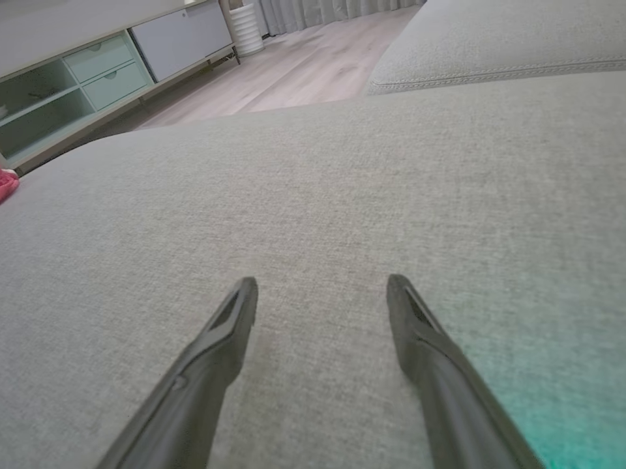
Q: Please determine how far apart the point at (464, 95) and the point at (42, 73) are. I need it in m. Reply in plain English.
A: My estimate is 2.243 m.
Q: is the camera less than 0.05 m away from the point at (513, 226)
Yes or no?
A: no
Q: What is the distance between the point at (379, 125) and the point at (302, 363), measured point to point in m? Reply in plain English.
A: Around 0.164 m.
Q: Can you tell how far the point at (302, 363) is from the camera in m? Reply in plain English.
A: Maybe 0.094 m.
Q: Depth of the point at (464, 95) from the viewer in m? Reply in plain English.
A: The depth is 0.215 m.
